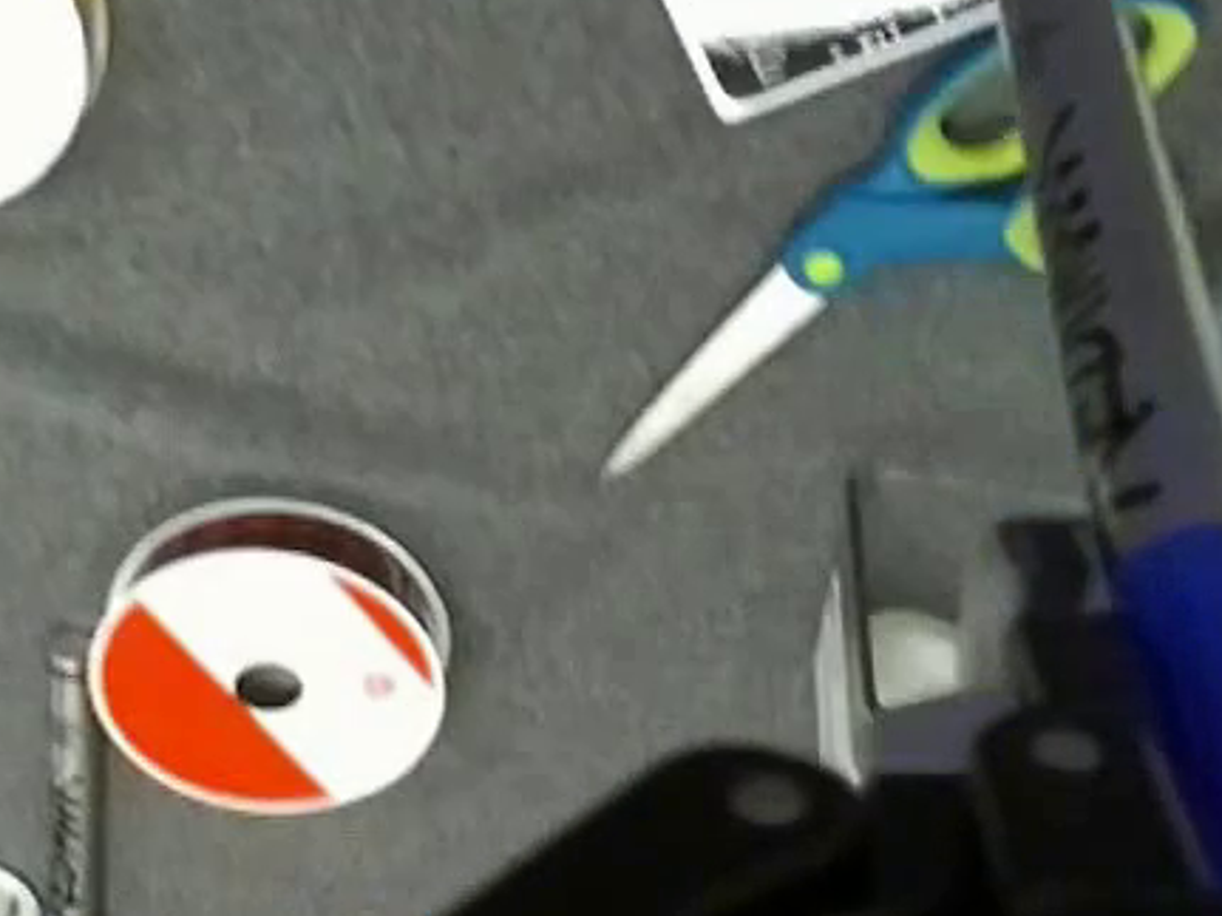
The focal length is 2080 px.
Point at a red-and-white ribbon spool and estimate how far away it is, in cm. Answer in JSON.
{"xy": [265, 665], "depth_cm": 61.4}
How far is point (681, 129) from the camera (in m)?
0.528
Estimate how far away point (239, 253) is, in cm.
54.6
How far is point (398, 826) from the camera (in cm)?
67.5
